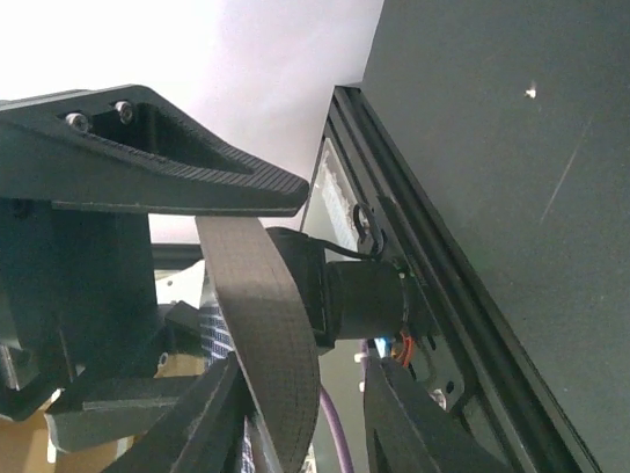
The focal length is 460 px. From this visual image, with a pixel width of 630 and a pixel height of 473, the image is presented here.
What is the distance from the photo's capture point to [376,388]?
0.284ft

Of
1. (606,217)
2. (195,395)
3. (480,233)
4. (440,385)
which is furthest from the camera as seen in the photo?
(440,385)

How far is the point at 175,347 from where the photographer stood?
179 mm

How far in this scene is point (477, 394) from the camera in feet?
0.96

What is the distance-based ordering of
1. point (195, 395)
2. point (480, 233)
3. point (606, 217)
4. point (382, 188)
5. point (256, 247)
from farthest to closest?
point (382, 188) → point (480, 233) → point (606, 217) → point (256, 247) → point (195, 395)

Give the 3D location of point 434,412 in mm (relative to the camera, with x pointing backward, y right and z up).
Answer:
(-68, 17, -26)

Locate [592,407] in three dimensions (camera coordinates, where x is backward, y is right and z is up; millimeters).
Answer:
(-216, 128, -79)

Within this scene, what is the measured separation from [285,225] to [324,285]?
1.338 feet

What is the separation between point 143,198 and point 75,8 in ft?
1.53

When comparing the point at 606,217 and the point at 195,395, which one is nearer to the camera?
the point at 195,395

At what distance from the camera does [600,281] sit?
212 millimetres

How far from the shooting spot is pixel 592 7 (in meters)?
0.22

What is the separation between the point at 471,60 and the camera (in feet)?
1.01

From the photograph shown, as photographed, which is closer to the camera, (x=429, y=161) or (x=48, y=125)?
(x=48, y=125)

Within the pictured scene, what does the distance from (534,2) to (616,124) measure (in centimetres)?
9.3

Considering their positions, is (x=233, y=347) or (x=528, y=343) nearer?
(x=233, y=347)

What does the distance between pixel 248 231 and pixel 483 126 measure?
23.3 cm

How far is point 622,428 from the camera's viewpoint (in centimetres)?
20.1

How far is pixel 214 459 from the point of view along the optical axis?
0.232 feet

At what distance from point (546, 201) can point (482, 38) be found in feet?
0.40

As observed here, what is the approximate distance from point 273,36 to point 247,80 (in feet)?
0.20

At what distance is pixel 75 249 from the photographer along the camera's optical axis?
139 mm

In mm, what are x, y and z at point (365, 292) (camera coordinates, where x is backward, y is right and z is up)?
(-343, 37, -42)
